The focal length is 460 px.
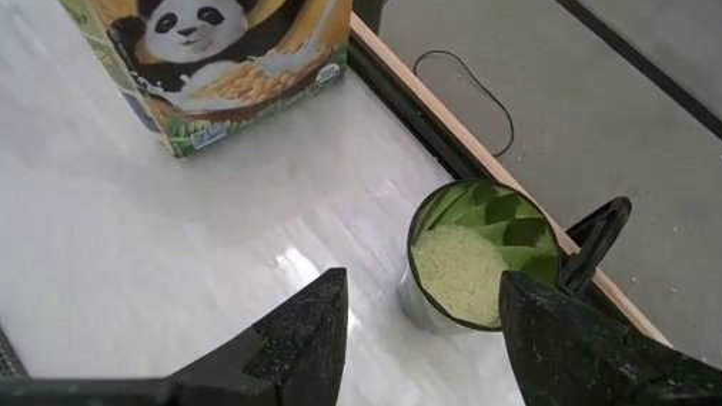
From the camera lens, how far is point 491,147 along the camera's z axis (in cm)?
138.3

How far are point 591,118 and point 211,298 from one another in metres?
1.439

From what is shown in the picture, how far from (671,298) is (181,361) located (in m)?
1.335

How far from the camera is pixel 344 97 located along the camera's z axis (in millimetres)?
423

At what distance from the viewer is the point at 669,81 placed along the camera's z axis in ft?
5.062

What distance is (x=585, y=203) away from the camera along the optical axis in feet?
4.344

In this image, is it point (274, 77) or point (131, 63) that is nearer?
point (131, 63)

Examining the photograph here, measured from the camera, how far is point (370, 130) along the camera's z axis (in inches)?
16.19

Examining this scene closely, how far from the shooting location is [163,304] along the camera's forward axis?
1.119 ft

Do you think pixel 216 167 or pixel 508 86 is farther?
pixel 508 86

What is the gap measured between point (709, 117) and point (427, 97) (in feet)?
5.121

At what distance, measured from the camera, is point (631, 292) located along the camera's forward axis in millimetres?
1219

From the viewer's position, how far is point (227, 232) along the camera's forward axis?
36.6 centimetres

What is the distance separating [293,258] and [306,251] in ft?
0.037

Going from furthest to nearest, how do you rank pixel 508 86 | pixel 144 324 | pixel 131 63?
pixel 508 86, pixel 144 324, pixel 131 63

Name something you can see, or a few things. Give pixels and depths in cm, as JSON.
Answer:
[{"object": "green cup", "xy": [475, 259], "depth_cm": 29.4}]

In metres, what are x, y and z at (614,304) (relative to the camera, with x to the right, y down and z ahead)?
(0.191, 0.076, 0.337)

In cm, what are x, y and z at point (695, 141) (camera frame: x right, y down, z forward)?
(108.7, -20.0, 144.5)
